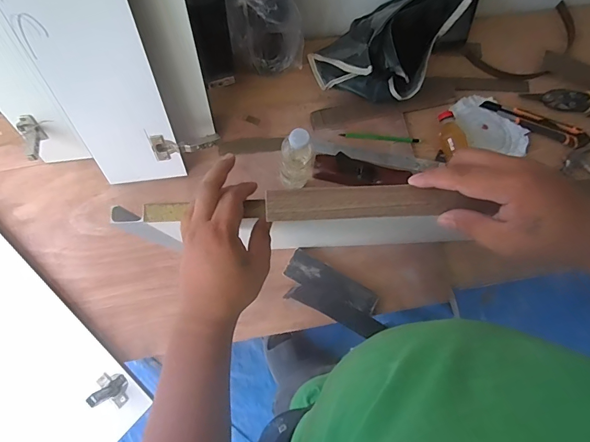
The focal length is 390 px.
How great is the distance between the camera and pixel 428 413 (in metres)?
0.258

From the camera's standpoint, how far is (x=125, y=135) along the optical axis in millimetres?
656

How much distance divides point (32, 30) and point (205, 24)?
282mm

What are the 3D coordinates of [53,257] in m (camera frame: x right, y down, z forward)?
(-0.455, 0.068, 0.723)

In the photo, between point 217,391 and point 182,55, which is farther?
point 182,55

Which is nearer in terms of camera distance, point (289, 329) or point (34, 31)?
point (34, 31)

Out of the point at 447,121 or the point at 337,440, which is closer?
the point at 337,440

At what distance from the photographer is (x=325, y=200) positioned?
35.2 cm

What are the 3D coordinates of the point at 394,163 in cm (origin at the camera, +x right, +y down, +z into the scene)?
(20.3, -11.9, 80.3)

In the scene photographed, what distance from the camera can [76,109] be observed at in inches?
23.30

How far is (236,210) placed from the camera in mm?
361

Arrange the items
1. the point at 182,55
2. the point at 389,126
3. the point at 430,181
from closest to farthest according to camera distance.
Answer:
the point at 430,181, the point at 182,55, the point at 389,126

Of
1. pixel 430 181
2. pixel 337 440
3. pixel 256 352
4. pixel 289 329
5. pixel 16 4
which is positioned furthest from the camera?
pixel 256 352

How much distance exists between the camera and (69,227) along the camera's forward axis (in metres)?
0.751

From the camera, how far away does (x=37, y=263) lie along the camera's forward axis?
713mm

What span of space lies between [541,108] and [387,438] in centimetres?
86.0

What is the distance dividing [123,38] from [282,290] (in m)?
0.478

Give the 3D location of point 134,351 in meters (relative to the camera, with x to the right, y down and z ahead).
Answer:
(-0.282, 0.229, 0.684)

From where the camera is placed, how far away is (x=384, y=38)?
0.668m

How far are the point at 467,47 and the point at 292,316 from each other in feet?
2.350

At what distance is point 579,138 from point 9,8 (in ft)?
3.346

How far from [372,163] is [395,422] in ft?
1.932

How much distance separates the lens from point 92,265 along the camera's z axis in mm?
733
